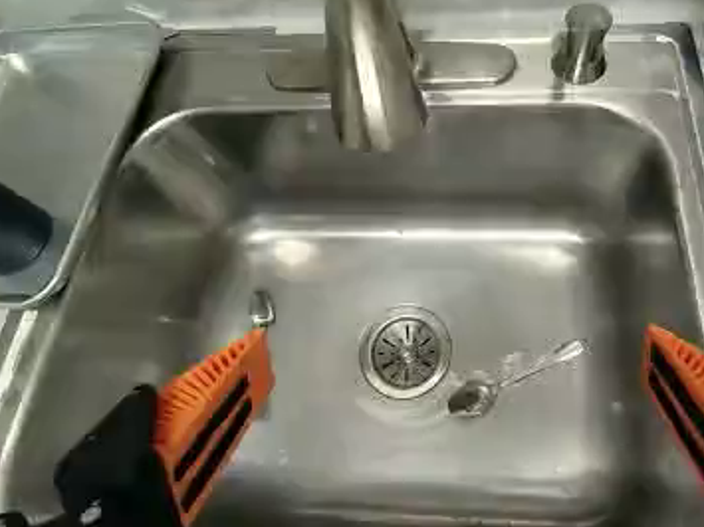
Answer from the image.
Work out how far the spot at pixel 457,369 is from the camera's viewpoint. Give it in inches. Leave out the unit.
22.6
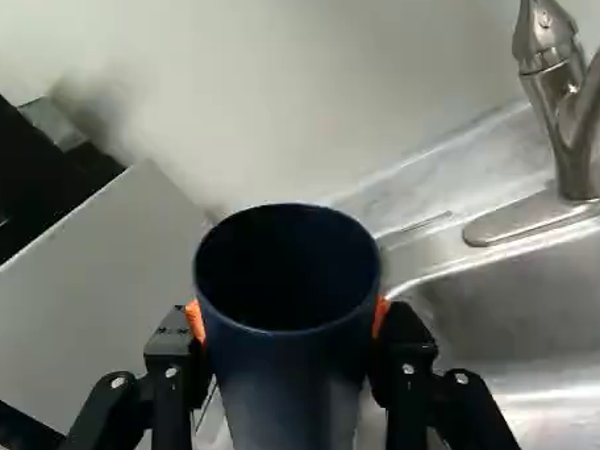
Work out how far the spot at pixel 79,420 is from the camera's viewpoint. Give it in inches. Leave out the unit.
3.9
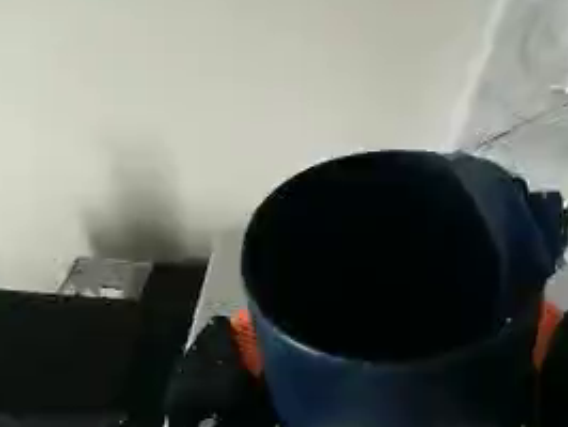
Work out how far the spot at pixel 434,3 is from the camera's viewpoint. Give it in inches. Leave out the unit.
17.2
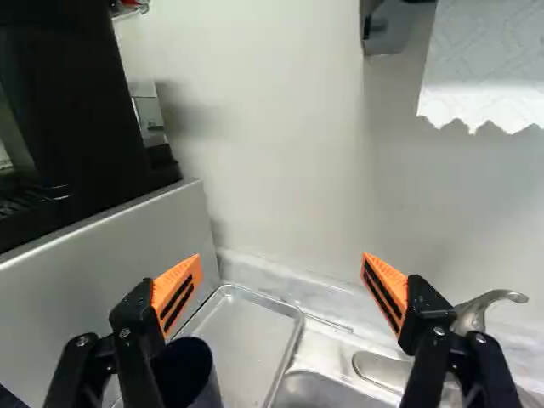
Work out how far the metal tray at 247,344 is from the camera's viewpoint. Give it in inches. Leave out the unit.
17.2
